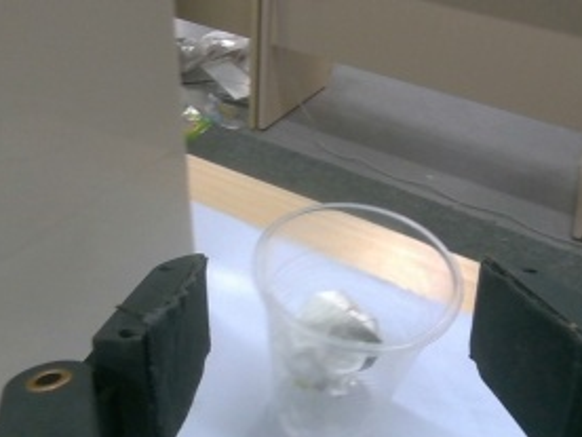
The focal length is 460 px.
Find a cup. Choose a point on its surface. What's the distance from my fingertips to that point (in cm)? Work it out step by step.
Where the fingertips would meet: at (334, 288), depth ≈ 11.2 cm
Cup: at (357, 273), depth ≈ 19.3 cm
Forward = object depth − fingertip depth = 19.3 − 11.2 = 8.1 cm
Right of the fingertips ≈ 1.6 cm
Down from the fingertips ≈ 0.0 cm
Distance = √(forward² + right² + down²) = √(8.1² + 1.6² + 0.0²) = 8.3 cm
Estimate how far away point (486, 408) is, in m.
0.228
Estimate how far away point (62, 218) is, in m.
0.149
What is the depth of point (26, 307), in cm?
14.9
